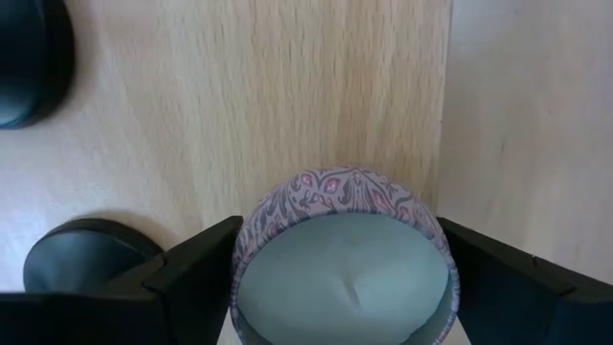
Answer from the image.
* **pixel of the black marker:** not in frame
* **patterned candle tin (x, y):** x=342, y=258
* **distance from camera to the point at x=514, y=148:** 13 cm
